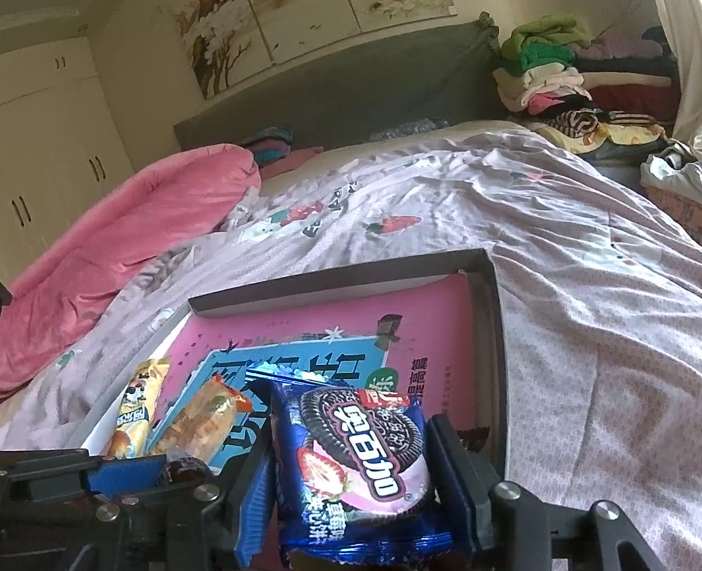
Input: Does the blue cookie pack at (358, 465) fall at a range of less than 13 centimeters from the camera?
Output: yes
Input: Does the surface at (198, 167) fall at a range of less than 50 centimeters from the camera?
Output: no
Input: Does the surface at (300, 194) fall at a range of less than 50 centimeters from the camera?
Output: no
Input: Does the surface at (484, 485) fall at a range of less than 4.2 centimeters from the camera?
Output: no
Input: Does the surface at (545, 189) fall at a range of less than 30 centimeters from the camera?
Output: no
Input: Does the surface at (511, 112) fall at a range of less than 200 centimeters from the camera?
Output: yes
